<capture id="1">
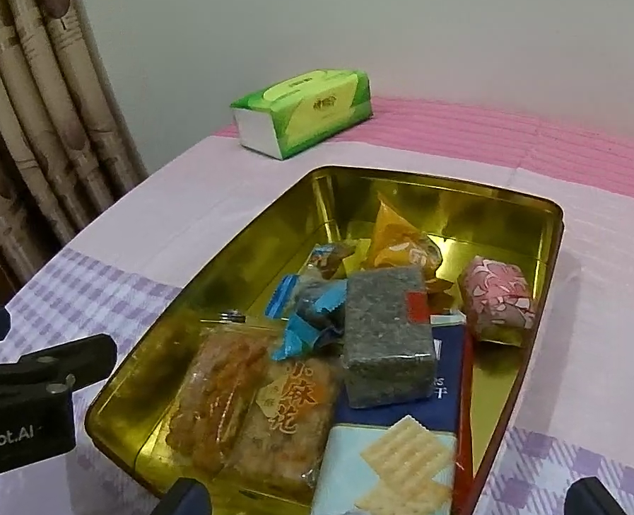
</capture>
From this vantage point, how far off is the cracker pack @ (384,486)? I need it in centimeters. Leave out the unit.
14.4
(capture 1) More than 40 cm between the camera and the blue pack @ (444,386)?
Nope
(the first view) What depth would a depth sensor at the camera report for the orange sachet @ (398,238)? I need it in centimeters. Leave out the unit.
24.1
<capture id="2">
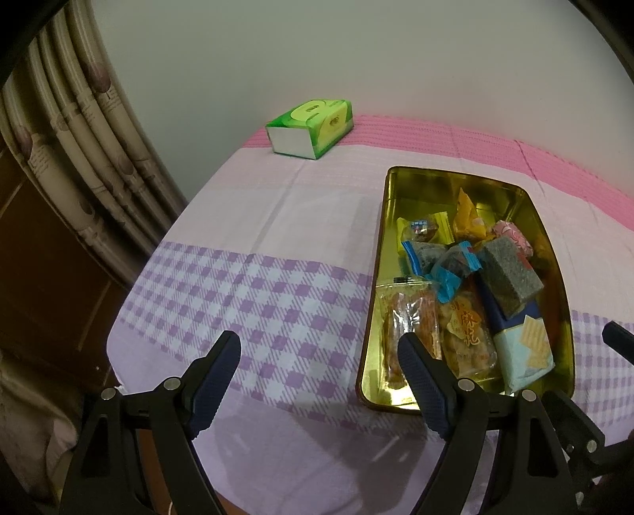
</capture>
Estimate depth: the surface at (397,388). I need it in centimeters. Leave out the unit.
15.8
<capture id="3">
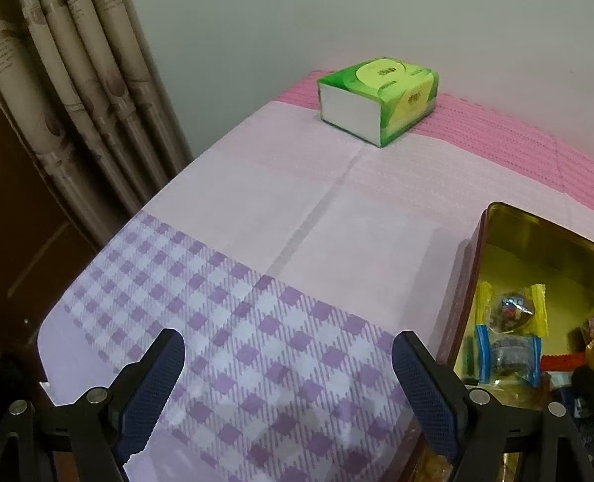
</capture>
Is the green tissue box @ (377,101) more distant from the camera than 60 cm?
Nope
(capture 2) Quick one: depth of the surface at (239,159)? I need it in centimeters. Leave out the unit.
41.4
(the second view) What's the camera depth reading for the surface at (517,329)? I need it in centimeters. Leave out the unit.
14.0
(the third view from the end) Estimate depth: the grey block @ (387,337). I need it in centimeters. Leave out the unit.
16.8
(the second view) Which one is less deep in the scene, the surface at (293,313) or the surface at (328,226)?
surface at (293,313)
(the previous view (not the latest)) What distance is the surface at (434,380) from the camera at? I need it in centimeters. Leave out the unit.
7.3
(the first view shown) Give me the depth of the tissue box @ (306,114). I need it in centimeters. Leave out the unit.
45.2
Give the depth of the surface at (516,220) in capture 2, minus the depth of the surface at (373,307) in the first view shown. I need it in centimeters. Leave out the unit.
3.7
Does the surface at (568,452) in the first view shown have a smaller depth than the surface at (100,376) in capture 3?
Yep
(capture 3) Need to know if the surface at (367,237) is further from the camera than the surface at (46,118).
Nope
